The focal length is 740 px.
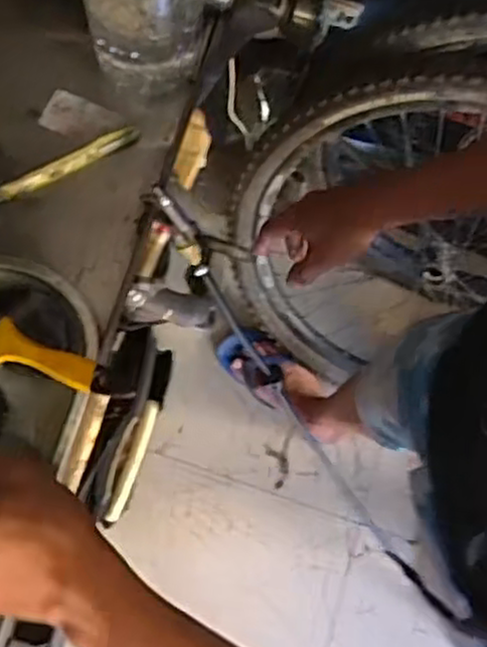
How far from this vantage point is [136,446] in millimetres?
877

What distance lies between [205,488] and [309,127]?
707 mm

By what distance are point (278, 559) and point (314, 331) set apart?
422 millimetres

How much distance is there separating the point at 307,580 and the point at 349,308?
1.638ft

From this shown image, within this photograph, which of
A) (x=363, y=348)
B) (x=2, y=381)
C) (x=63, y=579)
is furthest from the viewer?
(x=363, y=348)

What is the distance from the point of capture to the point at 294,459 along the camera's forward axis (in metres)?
1.431

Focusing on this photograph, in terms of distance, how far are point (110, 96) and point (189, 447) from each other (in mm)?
906

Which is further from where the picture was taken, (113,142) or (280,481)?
(280,481)

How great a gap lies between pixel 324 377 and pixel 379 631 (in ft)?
1.491

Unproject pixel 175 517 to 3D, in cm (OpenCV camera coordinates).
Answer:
(-12.7, 35.2, 140.1)

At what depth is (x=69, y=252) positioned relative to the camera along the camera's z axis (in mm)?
596

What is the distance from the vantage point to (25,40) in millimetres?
600

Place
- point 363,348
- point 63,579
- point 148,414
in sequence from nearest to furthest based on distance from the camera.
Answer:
point 63,579
point 148,414
point 363,348

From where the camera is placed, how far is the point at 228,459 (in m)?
1.414

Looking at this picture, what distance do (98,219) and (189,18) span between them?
0.178 meters

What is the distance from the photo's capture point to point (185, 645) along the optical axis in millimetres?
415

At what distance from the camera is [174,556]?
54.94 inches

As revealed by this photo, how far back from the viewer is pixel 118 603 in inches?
16.34

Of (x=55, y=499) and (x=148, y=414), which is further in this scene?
(x=148, y=414)

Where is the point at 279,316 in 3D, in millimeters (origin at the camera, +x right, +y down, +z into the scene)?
(63, -14, 1357)

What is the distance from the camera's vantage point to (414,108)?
1.000m

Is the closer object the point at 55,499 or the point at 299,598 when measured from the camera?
the point at 55,499

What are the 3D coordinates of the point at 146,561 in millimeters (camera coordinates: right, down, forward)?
(-178, 424, 1384)
